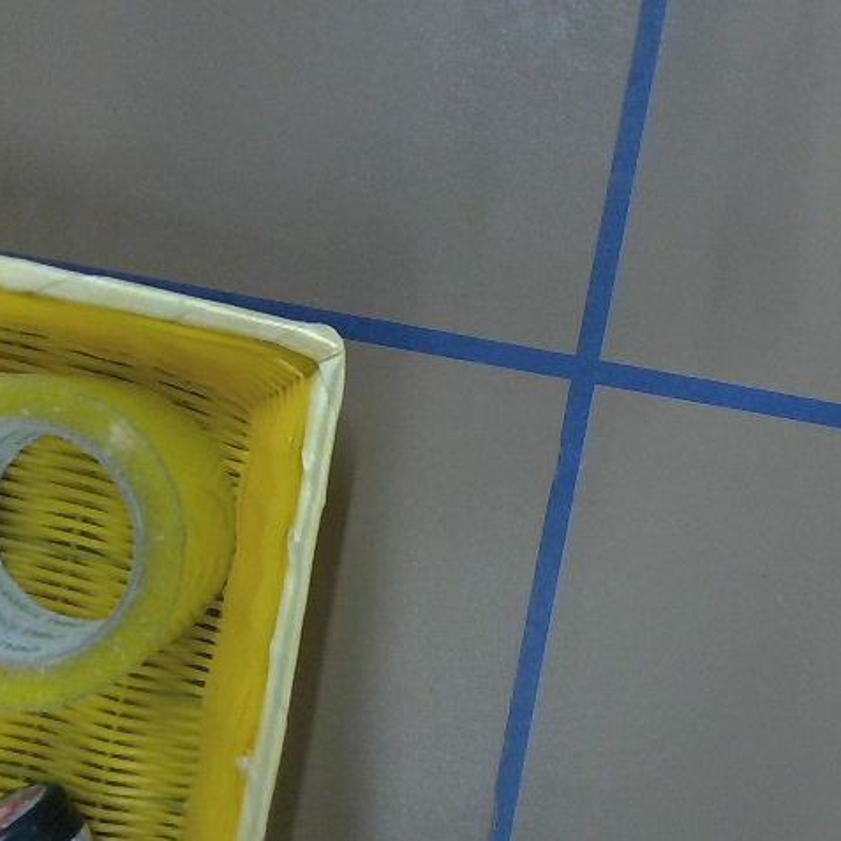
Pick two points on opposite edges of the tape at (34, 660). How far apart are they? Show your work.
Actual size: about 10.4 cm
Edges: (100, 379), (100, 686)
Size in the image = 686 - 379 = 307 px
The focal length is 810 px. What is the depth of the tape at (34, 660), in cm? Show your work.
Depth = focal length * actual size / size in the image = 810 * 10.4 / 307 = 27.4 cm
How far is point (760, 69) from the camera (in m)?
0.34
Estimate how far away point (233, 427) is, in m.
0.32
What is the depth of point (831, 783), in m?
0.35
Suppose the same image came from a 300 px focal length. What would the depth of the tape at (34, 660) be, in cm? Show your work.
Depth = focal length * actual size / size in the image = 300 * 10.4 / 307 = 10.2 cm
